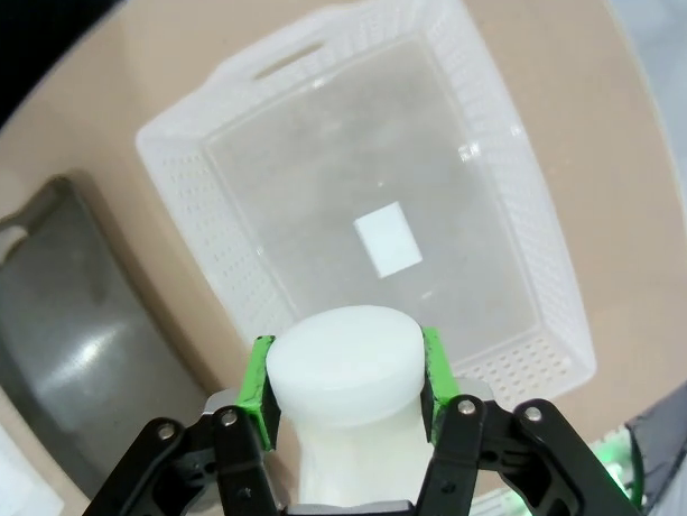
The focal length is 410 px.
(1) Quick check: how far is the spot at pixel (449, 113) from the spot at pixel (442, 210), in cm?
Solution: 7.3 centimetres
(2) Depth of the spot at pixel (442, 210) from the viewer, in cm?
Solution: 30.0 centimetres
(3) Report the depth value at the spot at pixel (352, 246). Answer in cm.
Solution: 31.1 centimetres
